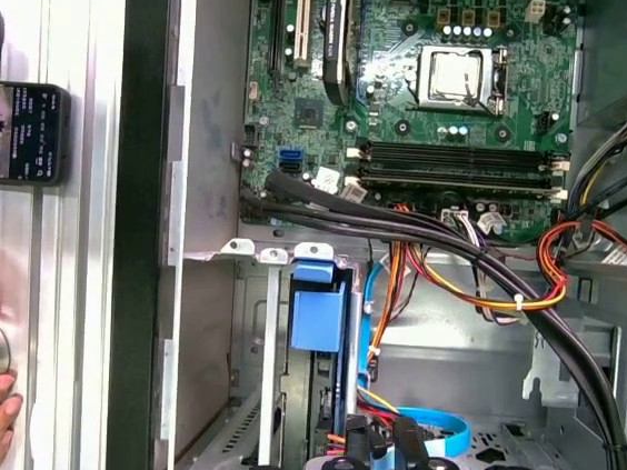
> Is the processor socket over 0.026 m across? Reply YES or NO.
YES
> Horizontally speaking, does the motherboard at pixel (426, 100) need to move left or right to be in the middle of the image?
left
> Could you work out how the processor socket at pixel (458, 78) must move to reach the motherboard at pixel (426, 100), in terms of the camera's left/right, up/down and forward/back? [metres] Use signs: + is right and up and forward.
(-0.023, -0.016, +0.003)
